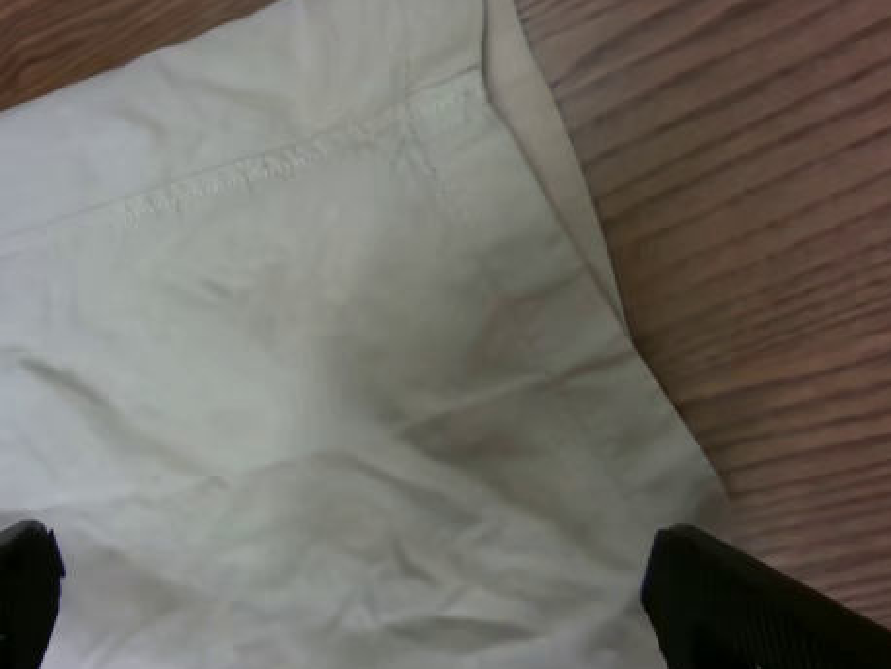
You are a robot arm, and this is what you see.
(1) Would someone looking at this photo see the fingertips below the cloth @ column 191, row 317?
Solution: Yes.
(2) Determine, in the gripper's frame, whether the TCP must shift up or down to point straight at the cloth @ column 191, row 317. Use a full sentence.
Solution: In the gripper frame, pointing straight at the cloth @ column 191, row 317 requires the gripper to move down.
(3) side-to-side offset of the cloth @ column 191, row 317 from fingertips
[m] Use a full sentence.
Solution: Measured left/right from the fingertips, the cloth @ column 191, row 317 sits 0.061 meters left.
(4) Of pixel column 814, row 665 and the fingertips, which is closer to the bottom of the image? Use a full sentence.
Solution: Pixel column 814, row 665 is closer to the bottom edge than the fingertips.
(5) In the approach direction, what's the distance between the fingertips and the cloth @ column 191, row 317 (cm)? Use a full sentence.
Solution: In the pointing direction, the distance still to close between the jaws and the cloth @ column 191, row 317 is 14.6 centimeters.
